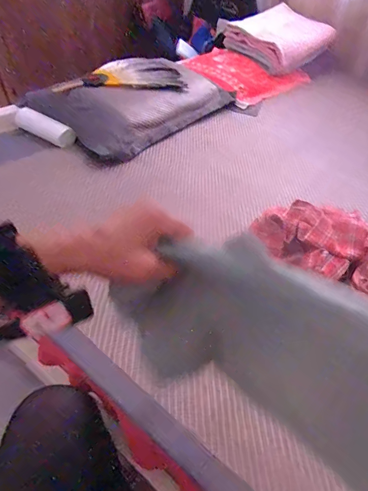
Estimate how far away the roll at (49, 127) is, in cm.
99.1
